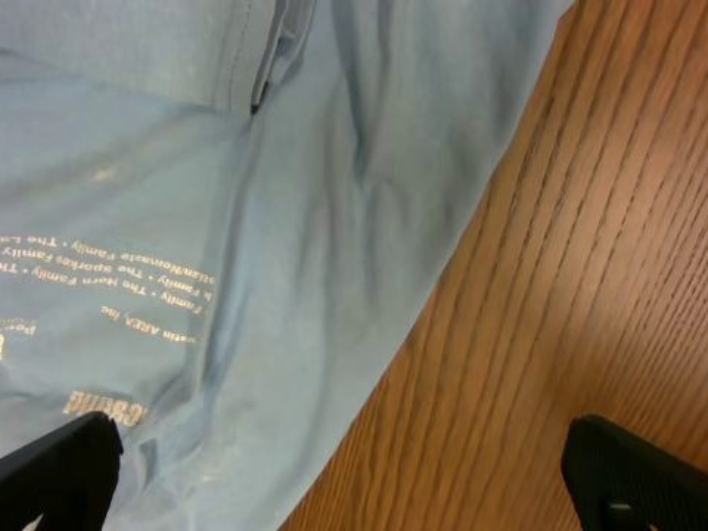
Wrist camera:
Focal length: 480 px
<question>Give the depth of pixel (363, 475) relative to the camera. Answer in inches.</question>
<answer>10.8 in</answer>
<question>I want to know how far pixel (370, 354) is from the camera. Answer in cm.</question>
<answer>24.6 cm</answer>
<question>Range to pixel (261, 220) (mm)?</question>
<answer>224 mm</answer>
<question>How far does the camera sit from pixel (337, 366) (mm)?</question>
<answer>249 mm</answer>
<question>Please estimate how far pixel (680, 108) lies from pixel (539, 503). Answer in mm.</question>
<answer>218 mm</answer>
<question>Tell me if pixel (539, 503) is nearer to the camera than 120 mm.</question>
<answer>no</answer>
